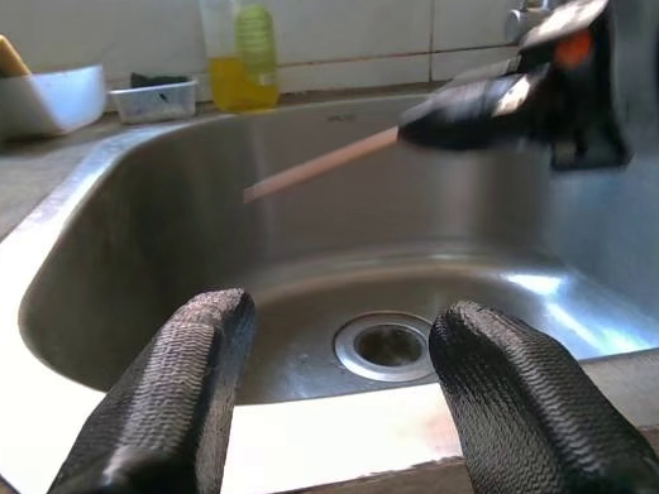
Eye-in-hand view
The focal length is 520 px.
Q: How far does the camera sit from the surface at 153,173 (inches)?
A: 16.6
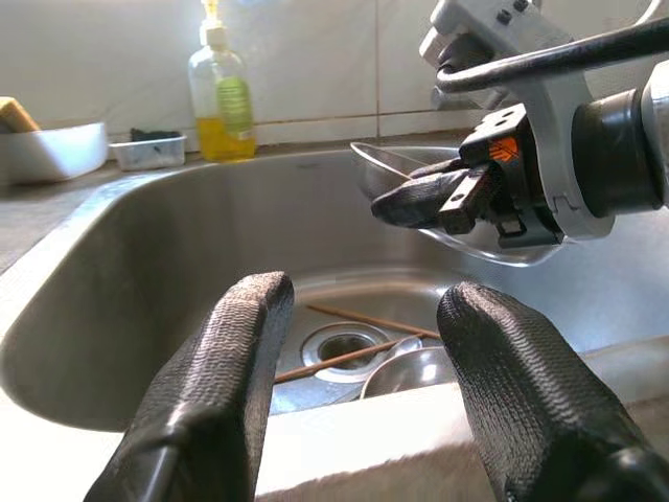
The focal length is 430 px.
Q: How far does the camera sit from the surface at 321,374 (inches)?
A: 18.1
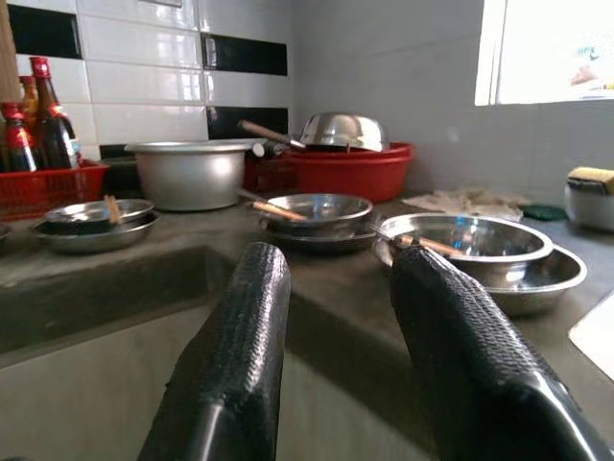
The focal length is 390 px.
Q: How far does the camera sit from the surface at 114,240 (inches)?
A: 19.0
